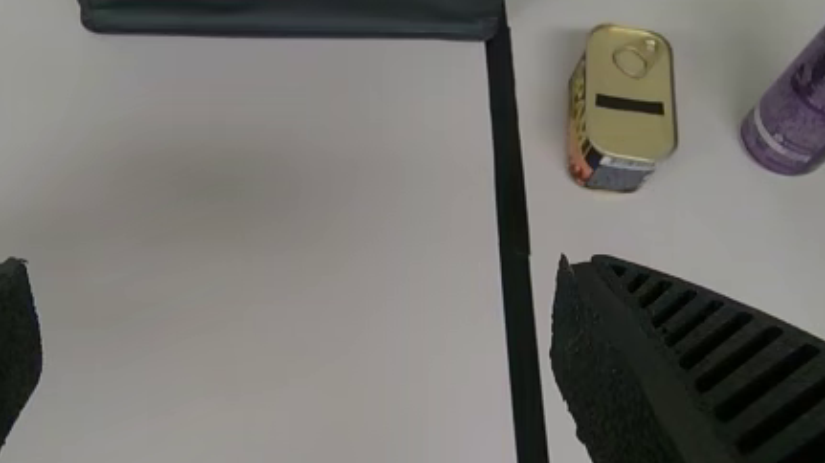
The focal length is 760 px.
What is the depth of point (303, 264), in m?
0.464
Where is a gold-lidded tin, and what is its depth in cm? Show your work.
Location: (623, 87)
Opposite edges: (623, 27), (623, 190)
Apparent size = 190 − 27 = 163 px
Actual size ≈ 10.6 cm
Distance = focal length × actual size / apparent size = 760 × 10.6 / 163 = 49.4 cm
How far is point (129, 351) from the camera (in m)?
0.440
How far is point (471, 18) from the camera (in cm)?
52.8
